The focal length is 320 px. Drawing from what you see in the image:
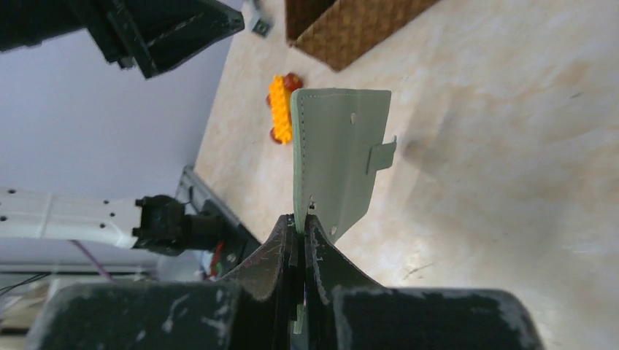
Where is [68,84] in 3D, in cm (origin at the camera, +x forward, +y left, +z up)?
(63.3, 48.9, 18.9)

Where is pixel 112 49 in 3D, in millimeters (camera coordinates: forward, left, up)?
(206, 131, 85)

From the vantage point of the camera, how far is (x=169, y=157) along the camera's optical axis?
0.788 meters

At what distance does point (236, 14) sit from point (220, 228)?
404mm

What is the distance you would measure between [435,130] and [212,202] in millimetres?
469

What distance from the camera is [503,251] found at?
0.746 feet

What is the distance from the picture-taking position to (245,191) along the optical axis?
54.8cm

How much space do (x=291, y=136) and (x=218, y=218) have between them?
0.241 m

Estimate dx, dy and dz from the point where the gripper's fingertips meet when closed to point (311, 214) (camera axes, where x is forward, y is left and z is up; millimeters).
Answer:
(-12, -5, 4)

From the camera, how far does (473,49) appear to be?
0.891ft

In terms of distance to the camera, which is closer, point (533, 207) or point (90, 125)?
point (533, 207)

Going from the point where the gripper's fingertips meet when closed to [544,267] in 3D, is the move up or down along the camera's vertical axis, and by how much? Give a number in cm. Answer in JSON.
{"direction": "down", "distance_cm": 3.9}

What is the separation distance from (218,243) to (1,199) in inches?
11.52

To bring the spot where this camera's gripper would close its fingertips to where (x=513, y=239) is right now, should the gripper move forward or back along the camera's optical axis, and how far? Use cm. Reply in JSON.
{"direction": "forward", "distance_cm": 7.4}

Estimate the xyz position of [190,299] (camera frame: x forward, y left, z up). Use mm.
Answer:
(33, 12, -13)

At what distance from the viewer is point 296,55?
49.4 centimetres

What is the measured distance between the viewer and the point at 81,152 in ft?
2.236

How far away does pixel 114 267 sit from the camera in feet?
2.590

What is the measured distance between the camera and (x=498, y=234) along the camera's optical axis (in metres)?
0.231

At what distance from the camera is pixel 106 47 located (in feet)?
0.668

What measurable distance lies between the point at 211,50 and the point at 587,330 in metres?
0.809

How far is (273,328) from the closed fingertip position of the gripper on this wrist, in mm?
97

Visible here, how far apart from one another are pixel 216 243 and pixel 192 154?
1.124ft

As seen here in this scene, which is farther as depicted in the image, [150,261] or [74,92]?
[150,261]

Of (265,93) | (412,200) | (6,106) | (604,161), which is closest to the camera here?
(604,161)

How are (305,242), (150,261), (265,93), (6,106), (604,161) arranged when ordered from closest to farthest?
(305,242), (604,161), (265,93), (6,106), (150,261)

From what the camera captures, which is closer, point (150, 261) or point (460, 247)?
point (460, 247)
